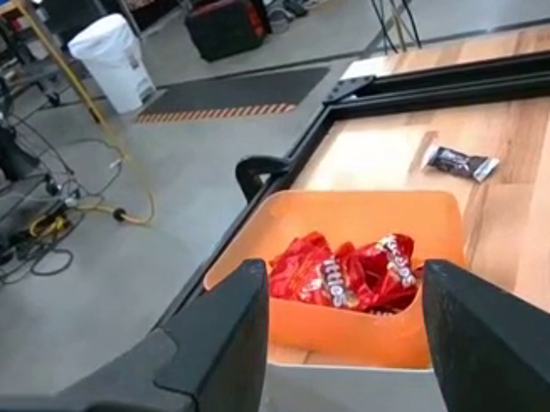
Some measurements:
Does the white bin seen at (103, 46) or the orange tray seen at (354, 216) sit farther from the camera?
The white bin
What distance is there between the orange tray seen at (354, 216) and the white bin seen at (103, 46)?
3772 millimetres
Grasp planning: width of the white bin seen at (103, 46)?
394 millimetres
